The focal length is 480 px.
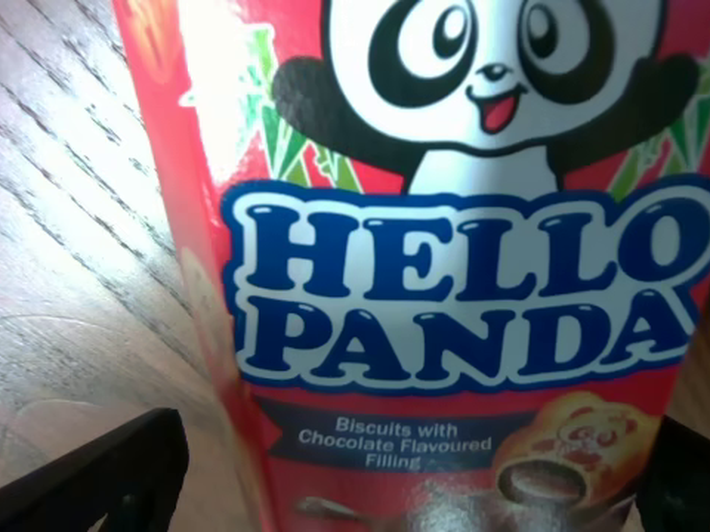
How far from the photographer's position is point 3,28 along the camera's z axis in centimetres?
8.1

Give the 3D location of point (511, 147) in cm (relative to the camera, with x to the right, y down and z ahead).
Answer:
(1.5, -1.2, 4.6)

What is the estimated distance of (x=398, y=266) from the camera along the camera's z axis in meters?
0.05

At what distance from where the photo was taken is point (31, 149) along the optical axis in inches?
3.54

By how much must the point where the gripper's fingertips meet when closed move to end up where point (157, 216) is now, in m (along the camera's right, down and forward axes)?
(-0.046, -0.043, 0.001)

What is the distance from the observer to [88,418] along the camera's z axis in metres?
0.12

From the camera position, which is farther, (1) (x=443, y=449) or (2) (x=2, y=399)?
(2) (x=2, y=399)

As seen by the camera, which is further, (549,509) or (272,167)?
(549,509)

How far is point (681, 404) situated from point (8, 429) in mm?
169

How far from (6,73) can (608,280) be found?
0.318 feet

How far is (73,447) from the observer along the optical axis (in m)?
0.13

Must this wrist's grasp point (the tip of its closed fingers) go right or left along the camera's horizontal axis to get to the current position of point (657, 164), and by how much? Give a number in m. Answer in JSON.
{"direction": "right", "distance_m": 0.022}

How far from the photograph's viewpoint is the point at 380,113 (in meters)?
0.04

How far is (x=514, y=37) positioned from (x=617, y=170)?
0.02m

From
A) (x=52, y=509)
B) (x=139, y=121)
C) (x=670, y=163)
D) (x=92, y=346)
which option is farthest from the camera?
(x=92, y=346)

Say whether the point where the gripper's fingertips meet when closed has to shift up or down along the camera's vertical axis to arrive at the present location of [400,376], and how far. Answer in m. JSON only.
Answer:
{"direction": "up", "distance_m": 0.020}

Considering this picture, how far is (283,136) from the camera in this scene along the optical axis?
4.6 centimetres

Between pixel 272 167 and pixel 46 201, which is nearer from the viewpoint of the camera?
pixel 272 167

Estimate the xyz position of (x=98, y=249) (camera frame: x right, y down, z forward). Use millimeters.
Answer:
(-50, -3, 99)

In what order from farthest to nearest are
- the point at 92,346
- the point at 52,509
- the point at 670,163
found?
the point at 92,346 → the point at 52,509 → the point at 670,163

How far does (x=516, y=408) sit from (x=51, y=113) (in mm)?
89

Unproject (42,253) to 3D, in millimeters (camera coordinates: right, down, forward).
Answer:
(-61, -2, 100)

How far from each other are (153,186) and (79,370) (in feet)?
0.16

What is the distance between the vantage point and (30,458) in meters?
0.13

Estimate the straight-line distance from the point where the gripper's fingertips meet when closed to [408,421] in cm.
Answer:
3.4

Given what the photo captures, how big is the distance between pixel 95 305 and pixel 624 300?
0.10 meters

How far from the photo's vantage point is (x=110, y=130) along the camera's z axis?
0.288ft
